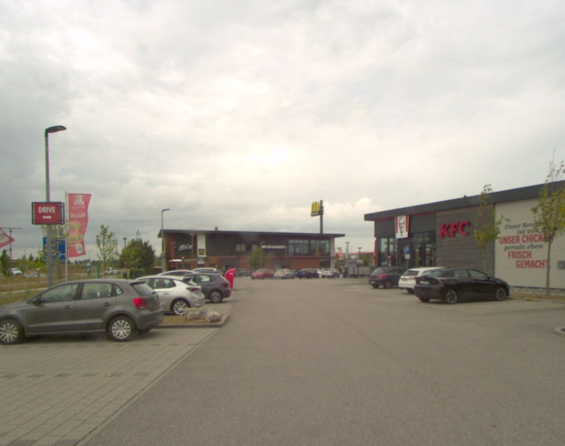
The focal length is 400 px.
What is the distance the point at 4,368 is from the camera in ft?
23.5

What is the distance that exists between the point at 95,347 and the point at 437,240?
26.9 m

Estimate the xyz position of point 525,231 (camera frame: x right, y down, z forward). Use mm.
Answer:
(14494, 551, 23164)

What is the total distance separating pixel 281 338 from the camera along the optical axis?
9.49 m

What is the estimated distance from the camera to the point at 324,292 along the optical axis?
24.2 metres

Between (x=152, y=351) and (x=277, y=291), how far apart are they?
18.9 m

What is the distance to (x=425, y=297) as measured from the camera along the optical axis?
16.3 m

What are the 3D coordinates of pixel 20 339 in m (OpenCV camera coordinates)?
(-5.77, 2.60, 8.76)

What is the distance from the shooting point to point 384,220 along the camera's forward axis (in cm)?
3736

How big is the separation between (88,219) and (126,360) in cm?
2008

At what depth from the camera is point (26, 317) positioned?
8.79m

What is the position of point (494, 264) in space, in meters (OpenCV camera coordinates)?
(13.82, 2.75, 25.11)

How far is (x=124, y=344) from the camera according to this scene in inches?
346

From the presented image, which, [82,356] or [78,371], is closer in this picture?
[78,371]

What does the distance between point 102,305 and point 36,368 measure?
1972mm

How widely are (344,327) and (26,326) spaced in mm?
7711

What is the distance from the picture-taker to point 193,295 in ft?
45.4

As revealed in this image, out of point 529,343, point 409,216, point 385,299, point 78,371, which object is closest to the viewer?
point 78,371

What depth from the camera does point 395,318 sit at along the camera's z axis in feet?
40.8

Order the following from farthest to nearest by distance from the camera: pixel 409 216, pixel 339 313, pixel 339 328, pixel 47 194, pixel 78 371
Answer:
pixel 409 216
pixel 339 313
pixel 47 194
pixel 339 328
pixel 78 371

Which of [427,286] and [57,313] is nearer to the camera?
[57,313]

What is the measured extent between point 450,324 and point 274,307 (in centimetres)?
785

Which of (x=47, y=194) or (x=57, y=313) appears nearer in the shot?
(x=57, y=313)
